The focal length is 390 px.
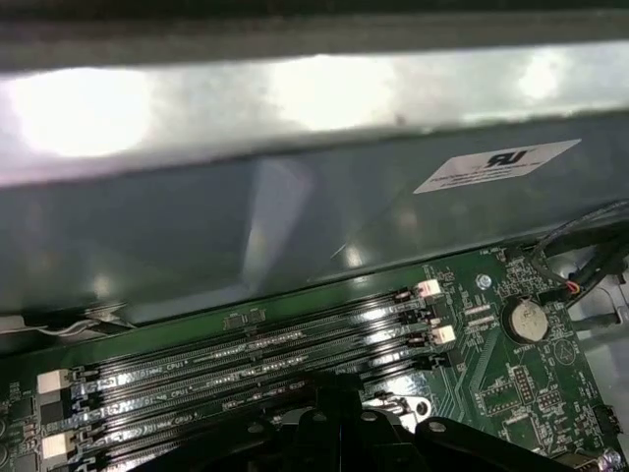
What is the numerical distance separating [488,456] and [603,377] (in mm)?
182

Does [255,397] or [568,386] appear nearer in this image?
[255,397]

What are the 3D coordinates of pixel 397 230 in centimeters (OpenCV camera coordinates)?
(2.5, -0.3, 11.6)

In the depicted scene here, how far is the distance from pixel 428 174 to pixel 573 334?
0.181 meters

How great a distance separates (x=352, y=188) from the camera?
0.241 ft

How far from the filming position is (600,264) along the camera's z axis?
0.225 meters

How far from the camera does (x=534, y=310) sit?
193mm

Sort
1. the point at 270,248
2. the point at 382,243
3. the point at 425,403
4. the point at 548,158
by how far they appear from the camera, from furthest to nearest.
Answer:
the point at 425,403, the point at 382,243, the point at 270,248, the point at 548,158

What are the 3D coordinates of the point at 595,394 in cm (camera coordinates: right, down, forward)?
(14.2, 7.7, 19.4)

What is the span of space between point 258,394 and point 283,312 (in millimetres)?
35

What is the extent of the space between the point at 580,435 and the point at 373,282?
12.5 centimetres

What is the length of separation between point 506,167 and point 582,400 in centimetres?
17.3

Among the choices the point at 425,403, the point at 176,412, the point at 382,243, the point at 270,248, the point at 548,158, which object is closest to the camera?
the point at 548,158

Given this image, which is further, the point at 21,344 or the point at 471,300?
the point at 471,300

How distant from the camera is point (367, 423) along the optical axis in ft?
0.352

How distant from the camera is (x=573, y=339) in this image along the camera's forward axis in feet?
0.658

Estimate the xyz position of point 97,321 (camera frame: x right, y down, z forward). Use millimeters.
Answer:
(-79, 29, 141)

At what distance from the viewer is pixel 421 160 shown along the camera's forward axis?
67 millimetres

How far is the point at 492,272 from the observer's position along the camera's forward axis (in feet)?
0.658

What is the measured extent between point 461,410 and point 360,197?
143 millimetres

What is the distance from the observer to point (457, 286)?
19.4 cm

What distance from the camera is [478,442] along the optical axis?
0.090 metres

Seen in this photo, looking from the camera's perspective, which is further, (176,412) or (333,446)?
(176,412)
